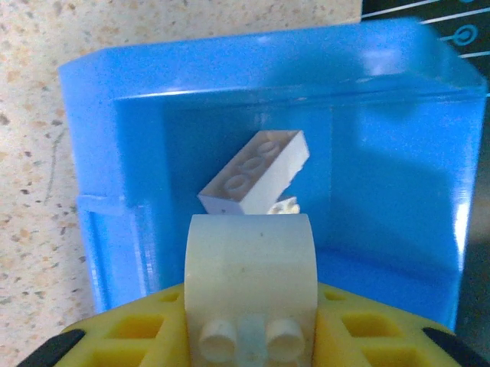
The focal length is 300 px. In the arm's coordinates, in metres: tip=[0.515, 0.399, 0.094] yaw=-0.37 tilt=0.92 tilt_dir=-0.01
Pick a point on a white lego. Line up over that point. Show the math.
White lego: at (250, 286)
Where the gripper would land: (129, 245)
Gap right in the picture ≈ -0.014 m (measured parallel to the ground, though from here the point appears right of the landing spot)
Gap up in the picture ≈ 0.015 m (measured parallel to the ground, though from here the point appears below the landing spot)
Picture right, in the arm's axes = (cos(yaw), sin(yaw)) = (cos(-0.37), sin(-0.37)) = (0.932, -0.362)
Picture up, in the arm's axes = (-sin(yaw), cos(yaw)) = (0.362, 0.932)
Move = gap right · picture right + gap up · picture up = -0.014 · (0.932, -0.362) + 0.015 · (0.362, 0.932) = (-0.008, 0.019) m
Target = tip + move = (0.515, 0.399) + (-0.008, 0.019) = (0.507, 0.418) m
Length of the move = √((-0.008)² + 0.019²) = 0.021 m
Already lined up (within 0.02 m)? 0.021 ≥ 0.02, so no
